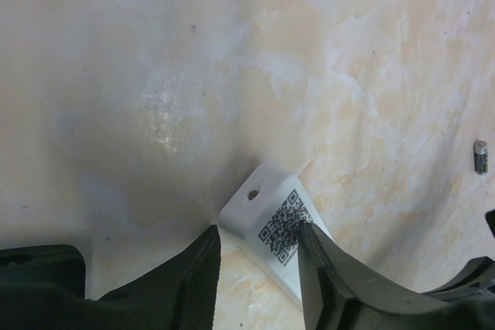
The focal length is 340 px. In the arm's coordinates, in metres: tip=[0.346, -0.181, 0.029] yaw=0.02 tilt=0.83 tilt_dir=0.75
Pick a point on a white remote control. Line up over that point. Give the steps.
White remote control: pixel (267, 207)
Where the gripper would land: (262, 231)
Offset right in the picture ≈ -0.001 m
Offset up in the picture ≈ 0.014 m
Picture right, in the arm's axes = (cos(yaw), sin(yaw)) = (cos(0.02), sin(0.02)) = (1.000, 0.020)
Picture up, in the arm's axes = (-sin(yaw), cos(yaw)) = (-0.020, 1.000)
Move = offset right × picture right + offset up × picture up = -0.001 × (1.000, 0.020) + 0.014 × (-0.020, 1.000) = (-0.001, 0.014) m
Target = tip + move = (0.346, -0.181) + (-0.001, 0.014) = (0.345, -0.167) m
Distance to move = √((-0.001)² + 0.014²) = 0.014 m
Lined up to begin with (within 0.02 m)? 0.014 < 0.02, so yes
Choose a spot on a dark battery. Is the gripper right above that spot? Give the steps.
Dark battery: pixel (479, 145)
Where the gripper would land: (262, 231)
Offset right in the picture ≈ 0.269 m
Offset up in the picture ≈ 0.000 m
Picture right, in the arm's axes = (cos(yaw), sin(yaw)) = (cos(0.02), sin(0.02)) = (1.000, 0.020)
Picture up, in the arm's axes = (-sin(yaw), cos(yaw)) = (-0.020, 1.000)
Move = offset right × picture right + offset up × picture up = 0.269 × (1.000, 0.020) + 0.000 × (-0.020, 1.000) = (0.269, 0.005) m
Target = tip + move = (0.346, -0.181) + (0.269, 0.005) = (0.615, -0.176) m
Distance to move = √(0.269² + 0.005²) = 0.269 m
Lined up (within 0.02 m)? 0.269 ≥ 0.02, so no
